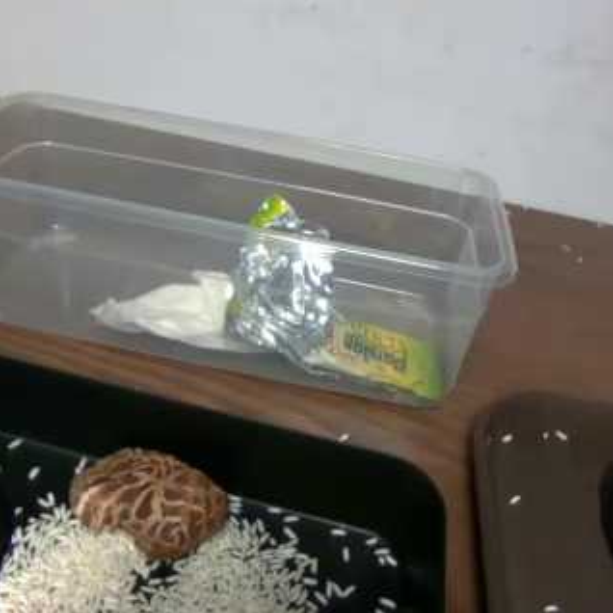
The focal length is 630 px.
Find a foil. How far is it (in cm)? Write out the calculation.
Pixel: (280, 313)
Opposite edges: (233, 279), (332, 286)
Apparent span = √((332 − 233)² + (286 − 279)²) = 99 px
Actual span ≈ 5.0 cm
Distance = focal length × actual span / apparent span = 630 × 5.0 / 99 = 31.8 cm
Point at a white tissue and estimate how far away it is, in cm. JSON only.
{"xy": [178, 313], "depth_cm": 34.3}
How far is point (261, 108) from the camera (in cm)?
61.6
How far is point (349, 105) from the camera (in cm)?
59.2
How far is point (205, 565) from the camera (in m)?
0.252
